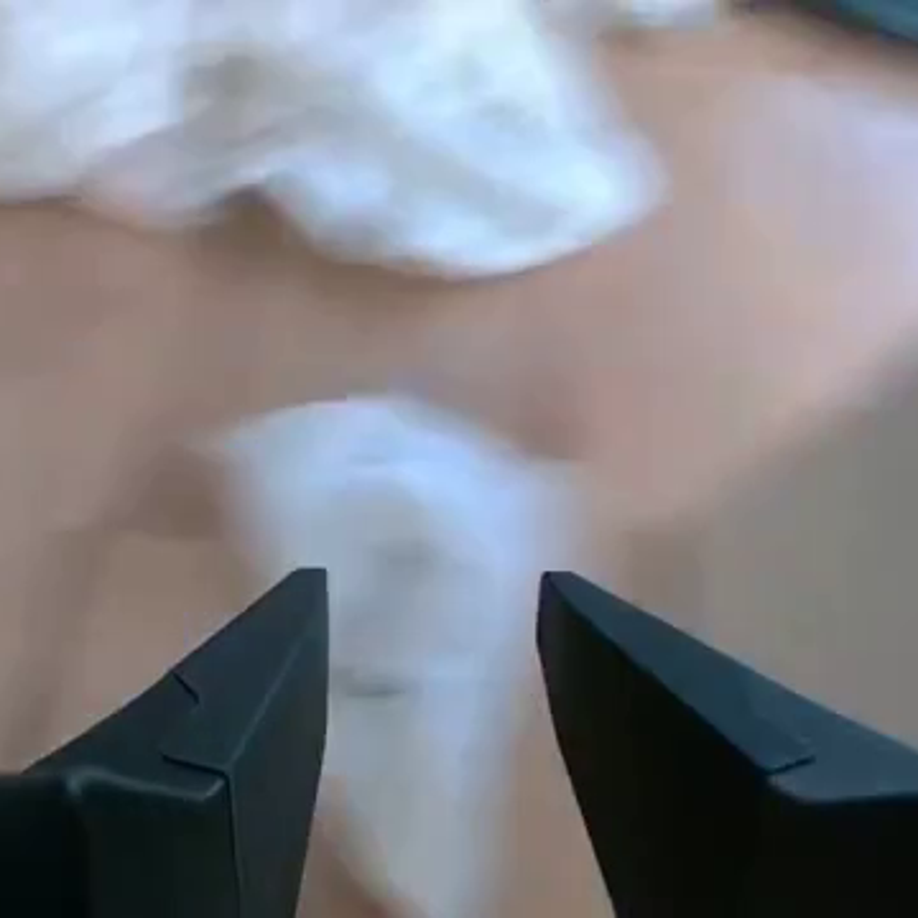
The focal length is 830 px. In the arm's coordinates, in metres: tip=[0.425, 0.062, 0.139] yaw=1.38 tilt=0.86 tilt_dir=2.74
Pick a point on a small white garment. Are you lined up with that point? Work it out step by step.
Small white garment: at (399, 521)
Where the gripper would land, going straight down: (276, 754)
Gap right in the image: about 0.037 m
Gap up in the image: about 0.072 m
Image right, in the arm's axes = (cos(yaw), sin(yaw)) = (cos(1.38), sin(1.38)) = (0.190, 0.982)
Image up, in the arm's axes = (-sin(yaw), cos(yaw)) = (-0.982, 0.190)
Move = gap right * image right + gap up * image up = 0.037 * (0.190, 0.982) + 0.072 * (-0.982, 0.190) = (-0.064, 0.050) m
Target = tip + move = (0.425, 0.062) + (-0.064, 0.050) = (0.361, 0.112) m
Distance to move = sqrt((-0.064)^2 + 0.050^2) = 0.081 m
Lined up (within 0.02 m)? 0.081 >= 0.02, so no
